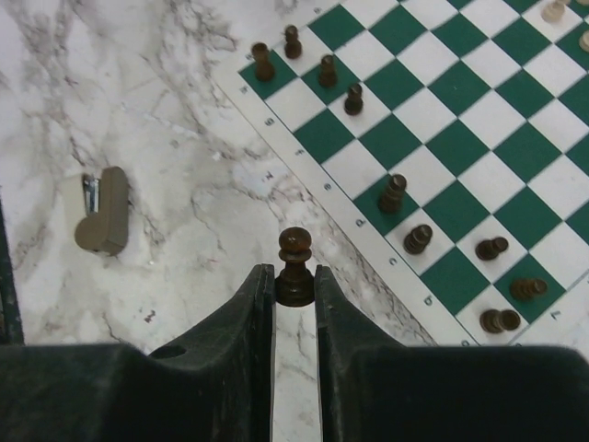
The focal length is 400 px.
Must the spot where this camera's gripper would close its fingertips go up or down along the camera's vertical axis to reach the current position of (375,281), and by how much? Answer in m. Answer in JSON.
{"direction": "down", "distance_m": 0.024}

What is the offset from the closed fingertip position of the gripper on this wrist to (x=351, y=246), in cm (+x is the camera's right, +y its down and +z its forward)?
(4.1, -0.1, 14.6)

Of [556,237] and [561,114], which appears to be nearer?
[556,237]

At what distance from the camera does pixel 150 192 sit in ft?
1.051

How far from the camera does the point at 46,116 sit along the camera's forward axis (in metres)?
0.347

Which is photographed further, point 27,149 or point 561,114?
point 27,149

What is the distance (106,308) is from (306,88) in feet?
0.759

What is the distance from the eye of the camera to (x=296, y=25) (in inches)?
13.80

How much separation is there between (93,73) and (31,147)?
82 millimetres

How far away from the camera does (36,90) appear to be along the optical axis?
35.5 cm

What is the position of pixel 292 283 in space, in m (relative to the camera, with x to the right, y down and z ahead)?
(-0.001, 0.022, 0.140)

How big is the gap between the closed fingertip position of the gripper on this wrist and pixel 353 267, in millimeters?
149

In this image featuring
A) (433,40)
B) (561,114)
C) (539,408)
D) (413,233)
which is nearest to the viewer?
(539,408)

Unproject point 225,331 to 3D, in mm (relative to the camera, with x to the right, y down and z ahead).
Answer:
(-15, 24, 86)

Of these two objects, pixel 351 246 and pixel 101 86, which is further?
pixel 101 86

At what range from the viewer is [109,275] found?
0.305m

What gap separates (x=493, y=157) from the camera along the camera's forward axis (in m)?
0.303

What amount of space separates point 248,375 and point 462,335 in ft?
0.777

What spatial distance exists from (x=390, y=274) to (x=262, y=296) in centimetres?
19.3

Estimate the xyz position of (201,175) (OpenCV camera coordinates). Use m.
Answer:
(-0.074, -0.036, 0.321)

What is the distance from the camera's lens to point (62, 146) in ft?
1.109

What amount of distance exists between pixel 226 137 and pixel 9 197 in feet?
0.597

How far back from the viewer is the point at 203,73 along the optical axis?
34.6 cm

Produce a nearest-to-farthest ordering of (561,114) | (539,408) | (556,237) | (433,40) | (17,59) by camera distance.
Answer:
(539,408)
(556,237)
(561,114)
(433,40)
(17,59)

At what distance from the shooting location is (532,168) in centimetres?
29.8

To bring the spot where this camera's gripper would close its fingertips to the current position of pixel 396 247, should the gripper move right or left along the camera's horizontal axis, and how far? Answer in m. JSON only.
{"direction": "right", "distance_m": 0.074}

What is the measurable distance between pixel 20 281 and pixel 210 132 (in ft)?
0.604
